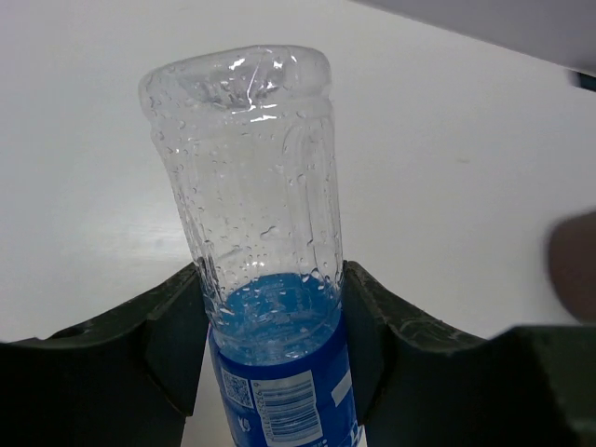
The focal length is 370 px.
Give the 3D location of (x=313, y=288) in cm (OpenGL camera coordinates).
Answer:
(0.8, -2.3, -13.6)

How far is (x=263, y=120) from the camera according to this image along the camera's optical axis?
0.152 meters

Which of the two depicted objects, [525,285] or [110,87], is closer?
[110,87]

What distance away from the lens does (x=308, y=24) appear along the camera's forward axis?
478mm

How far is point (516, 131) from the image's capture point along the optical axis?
57.0 cm

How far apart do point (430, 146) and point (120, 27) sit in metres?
0.405

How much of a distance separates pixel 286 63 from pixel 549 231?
452 mm

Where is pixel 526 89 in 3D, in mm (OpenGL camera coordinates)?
(395, 230, -606)

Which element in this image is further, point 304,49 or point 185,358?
point 304,49

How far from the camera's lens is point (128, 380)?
0.070 m

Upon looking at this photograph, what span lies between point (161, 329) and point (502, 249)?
52.2 centimetres

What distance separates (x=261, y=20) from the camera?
454 mm

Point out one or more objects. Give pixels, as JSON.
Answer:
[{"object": "bottle", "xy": [252, 186]}]

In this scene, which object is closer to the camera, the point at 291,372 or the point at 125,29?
the point at 291,372

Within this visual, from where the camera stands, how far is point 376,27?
1.703ft

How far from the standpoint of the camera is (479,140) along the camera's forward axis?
0.536m

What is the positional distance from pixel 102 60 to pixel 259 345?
0.378 meters

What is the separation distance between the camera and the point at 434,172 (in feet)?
1.607
